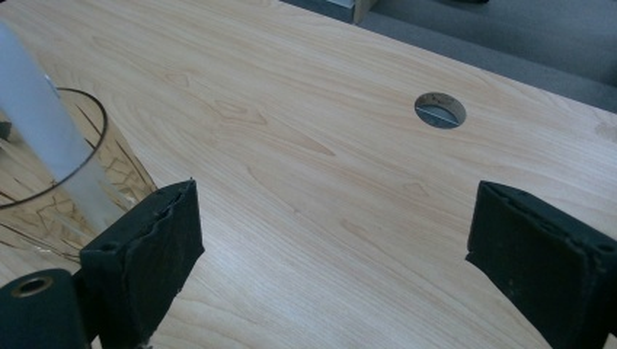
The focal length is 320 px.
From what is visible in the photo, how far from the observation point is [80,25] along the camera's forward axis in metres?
0.38

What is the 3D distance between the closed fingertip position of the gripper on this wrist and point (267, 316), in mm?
131

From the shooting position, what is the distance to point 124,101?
0.31 m

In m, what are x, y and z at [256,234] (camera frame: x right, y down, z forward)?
(-0.038, 0.045, 0.236)

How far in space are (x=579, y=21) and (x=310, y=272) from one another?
187.6 cm

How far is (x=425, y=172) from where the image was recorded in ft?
0.88

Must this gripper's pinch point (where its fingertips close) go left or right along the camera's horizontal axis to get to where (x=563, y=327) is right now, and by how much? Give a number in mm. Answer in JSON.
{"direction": "right", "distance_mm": 43}

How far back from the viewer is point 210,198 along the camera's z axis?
25.3cm

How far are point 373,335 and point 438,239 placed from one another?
8.5cm

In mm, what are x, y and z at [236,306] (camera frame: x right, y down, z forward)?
(-47, 87, 208)

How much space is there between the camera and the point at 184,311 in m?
0.20

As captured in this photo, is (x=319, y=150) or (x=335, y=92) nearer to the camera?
(x=319, y=150)

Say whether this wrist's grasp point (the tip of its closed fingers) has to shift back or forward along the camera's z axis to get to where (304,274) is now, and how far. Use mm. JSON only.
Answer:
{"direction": "forward", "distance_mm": 108}

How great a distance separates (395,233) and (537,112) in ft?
0.67

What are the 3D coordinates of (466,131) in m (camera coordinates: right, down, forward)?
(0.148, -0.040, 0.294)

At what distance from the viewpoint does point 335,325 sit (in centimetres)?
20.2

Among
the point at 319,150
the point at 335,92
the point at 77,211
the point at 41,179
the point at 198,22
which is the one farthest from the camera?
the point at 198,22

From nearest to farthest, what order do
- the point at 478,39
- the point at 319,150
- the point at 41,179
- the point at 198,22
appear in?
the point at 41,179, the point at 319,150, the point at 198,22, the point at 478,39

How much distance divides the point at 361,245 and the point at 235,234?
9.4 centimetres

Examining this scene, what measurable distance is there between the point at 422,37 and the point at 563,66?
1.833 feet

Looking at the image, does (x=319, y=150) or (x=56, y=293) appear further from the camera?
(x=319, y=150)

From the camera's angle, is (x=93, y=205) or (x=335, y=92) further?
(x=335, y=92)

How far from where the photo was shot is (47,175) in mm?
204

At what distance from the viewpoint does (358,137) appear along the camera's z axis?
289 millimetres

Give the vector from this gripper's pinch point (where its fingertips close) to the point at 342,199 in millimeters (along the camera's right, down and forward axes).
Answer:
(19, 14, 141)

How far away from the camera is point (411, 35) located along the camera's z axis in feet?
4.45

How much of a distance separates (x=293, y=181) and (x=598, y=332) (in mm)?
214
